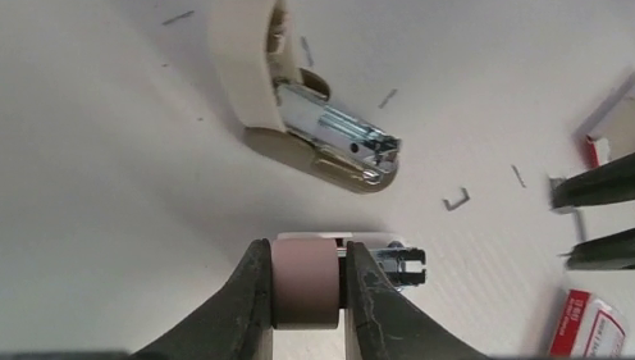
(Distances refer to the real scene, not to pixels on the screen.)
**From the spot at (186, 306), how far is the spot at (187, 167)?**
It's about 4.8 centimetres.

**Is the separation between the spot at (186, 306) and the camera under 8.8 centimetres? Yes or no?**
no

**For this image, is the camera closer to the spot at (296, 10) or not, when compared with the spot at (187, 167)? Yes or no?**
no

